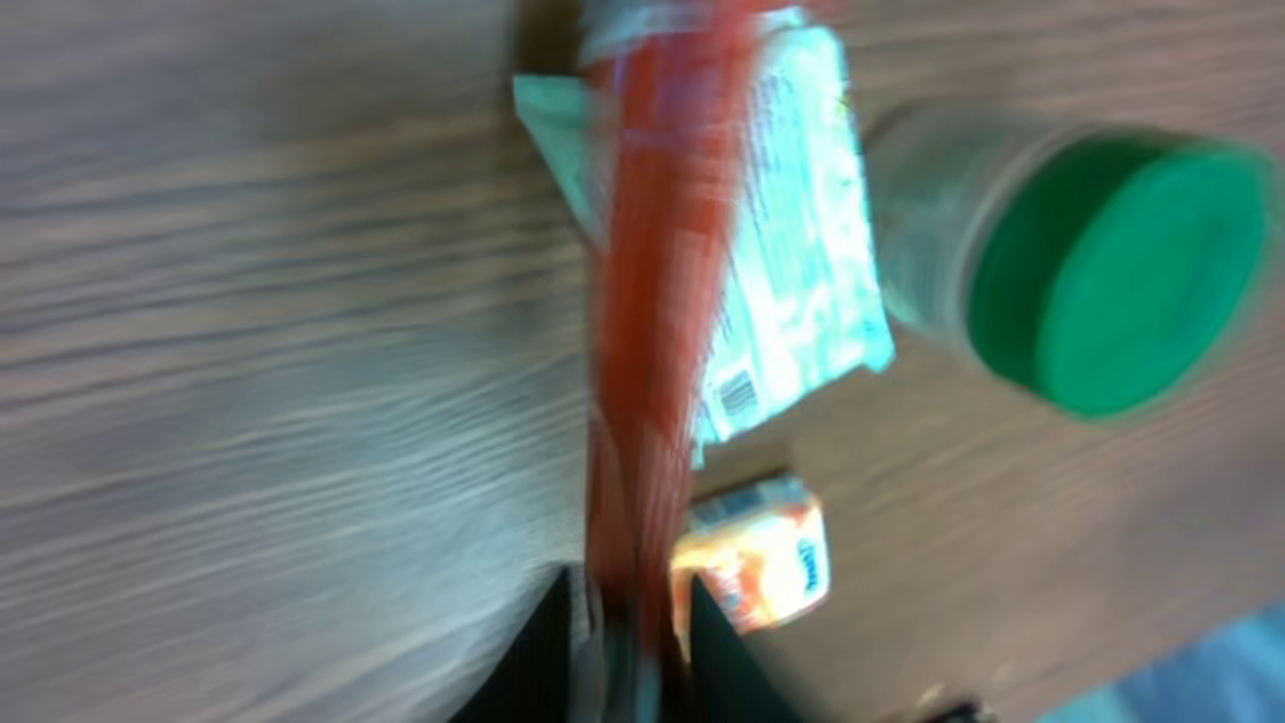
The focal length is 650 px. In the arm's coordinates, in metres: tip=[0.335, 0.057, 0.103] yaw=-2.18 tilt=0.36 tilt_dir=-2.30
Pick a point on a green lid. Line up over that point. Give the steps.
Green lid: at (1127, 250)
Going straight down, the gripper lands at: (505, 321)
Error right in the image ≈ 0.116 m
Error up in the image ≈ 0.033 m
Image right, in the arm's axes = (cos(yaw), sin(yaw)) = (cos(-2.18), sin(-2.18)) = (-0.572, -0.820)
Image up, in the arm's axes = (-sin(yaw), cos(yaw)) = (0.820, -0.572)
Move = error right * image right + error up * image up = 0.116 * (-0.572, -0.820) + 0.033 * (0.820, -0.572) = (-0.039, -0.114) m
Target = tip + move = (0.335, 0.057) + (-0.039, -0.114) = (0.296, -0.057) m
Distance to move = sqrt((-0.039)^2 + (-0.114)^2) = 0.120 m
Lined up already (within 0.02 m)? 0.120 >= 0.02, so no
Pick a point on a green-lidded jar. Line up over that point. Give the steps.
Green-lidded jar: at (1073, 233)
Going straight down, the gripper lands at: (505, 321)
Error right in the image ≈ 0.104 m
Error up in the image ≈ 0.037 m
Image right, in the arm's axes = (cos(yaw), sin(yaw)) = (cos(-2.18), sin(-2.18)) = (-0.572, -0.820)
Image up, in the arm's axes = (-sin(yaw), cos(yaw)) = (0.820, -0.572)
Move = error right * image right + error up * image up = 0.104 * (-0.572, -0.820) + 0.037 * (0.820, -0.572) = (-0.029, -0.106) m
Target = tip + move = (0.335, 0.057) + (-0.029, -0.106) = (0.306, -0.049) m
Distance to move = sqrt((-0.029)^2 + (-0.106)^2) = 0.110 m
Lined up already (within 0.02 m)? 0.110 >= 0.02, so no
